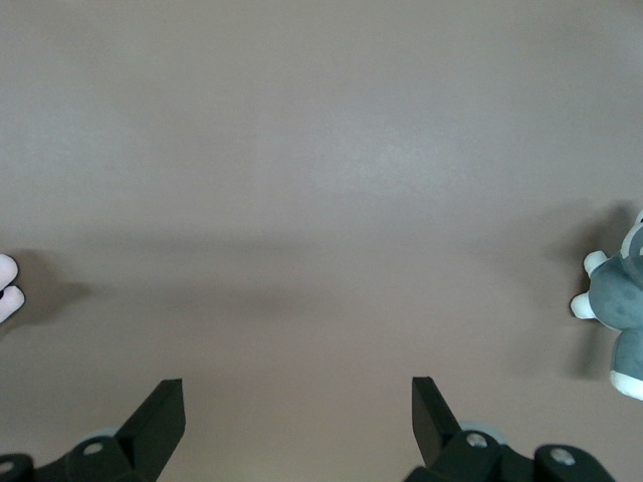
depth of point column 619, row 446
Report lengths in inches. Round it.
roughly 26 inches

Say the depth of point column 444, row 230. Report lengths in inches. Round it.
roughly 24 inches

In this picture, how far from the camera is point column 345, row 255 in inches? Round it.
roughly 24 inches

Find the distance between point column 608, row 147 and the camera. Report lengths in inches. Round it.
roughly 24 inches

Find the distance between point column 449, row 153 and the camera. Report lengths in inches. Round it.
roughly 24 inches

How much distance separates the camera from point column 129, row 287 in inches? Round it.
roughly 25 inches

